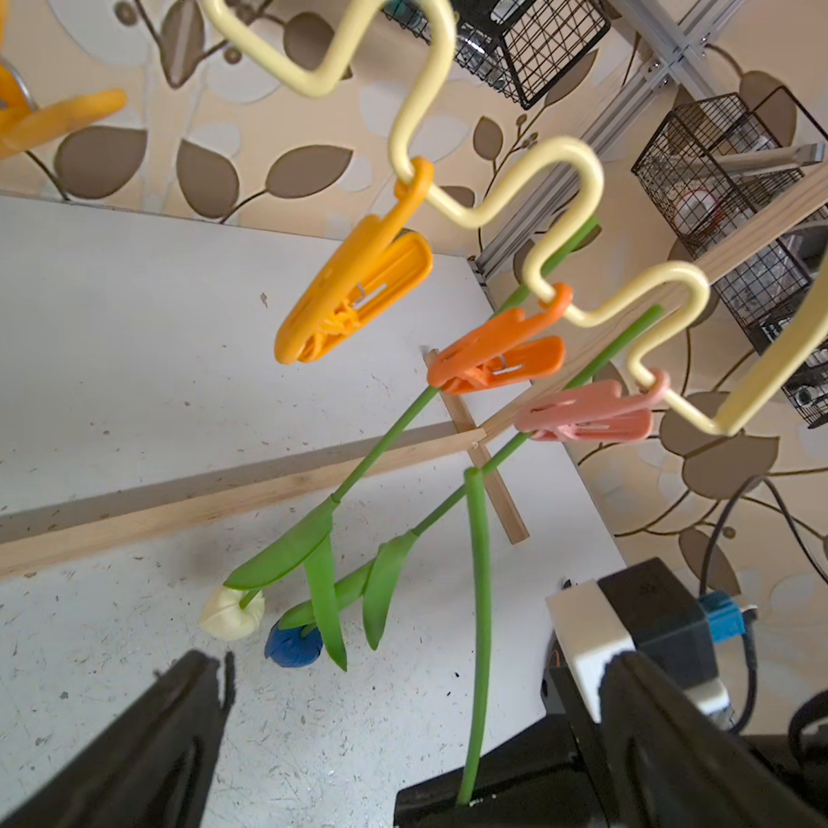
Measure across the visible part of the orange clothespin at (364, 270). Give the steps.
Real span ~ 2.4 cm
Endpoints: (338, 247), (398, 300)
Span in the image = sqrt((398 - 338)**2 + (300 - 247)**2) = 80 px
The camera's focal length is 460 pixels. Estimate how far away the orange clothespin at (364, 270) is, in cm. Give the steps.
Distance from the camera = focal length * real span / span in the image = 460 * 2.4 / 80 = 13.8 cm
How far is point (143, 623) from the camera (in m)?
0.34
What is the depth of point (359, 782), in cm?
37.6
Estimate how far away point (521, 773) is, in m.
0.19
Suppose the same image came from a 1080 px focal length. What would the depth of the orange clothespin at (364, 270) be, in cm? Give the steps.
Distance from the camera = focal length * real span / span in the image = 1080 * 2.4 / 80 = 32.4 cm
